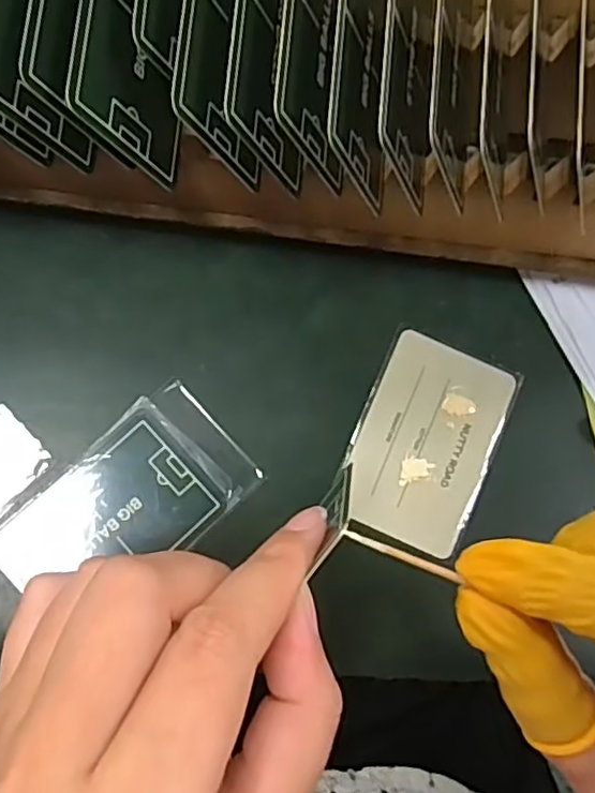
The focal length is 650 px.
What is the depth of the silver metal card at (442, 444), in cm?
27.7
